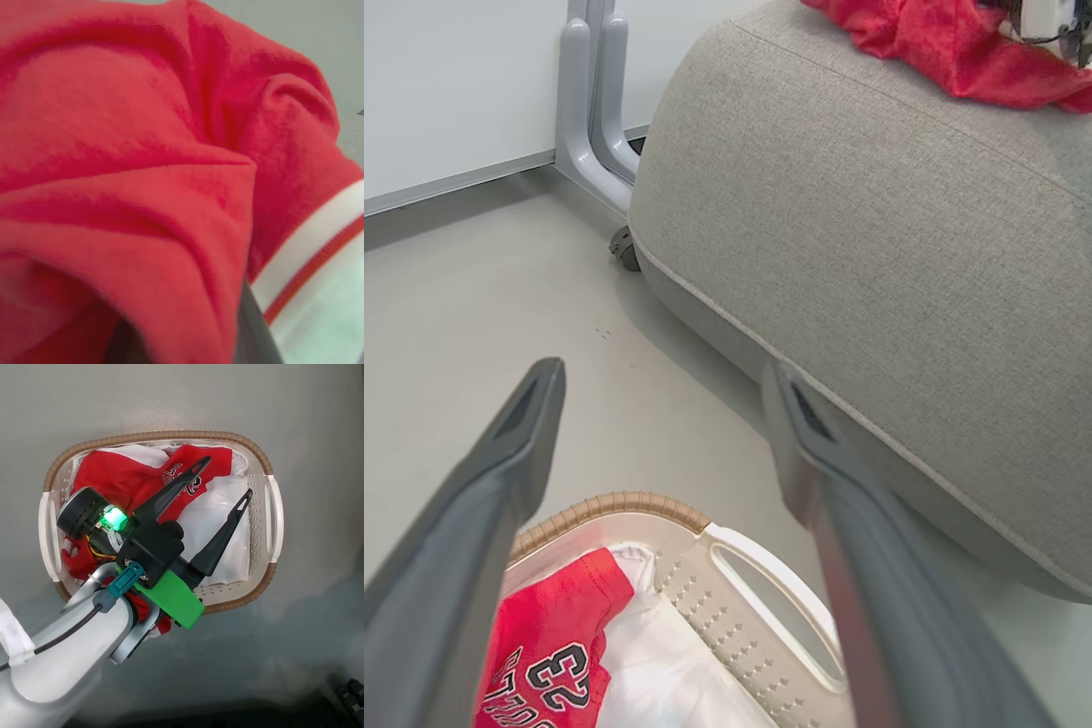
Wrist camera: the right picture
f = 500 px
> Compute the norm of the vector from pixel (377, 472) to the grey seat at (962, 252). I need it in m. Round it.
About 0.47 m
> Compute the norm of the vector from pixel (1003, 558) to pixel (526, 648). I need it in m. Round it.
About 0.39 m
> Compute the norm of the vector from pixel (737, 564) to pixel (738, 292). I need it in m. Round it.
About 0.22 m
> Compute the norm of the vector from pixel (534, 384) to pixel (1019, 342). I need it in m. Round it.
About 0.33 m
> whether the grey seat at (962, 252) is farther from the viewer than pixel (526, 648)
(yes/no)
Yes
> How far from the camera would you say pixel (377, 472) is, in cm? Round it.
About 38 cm
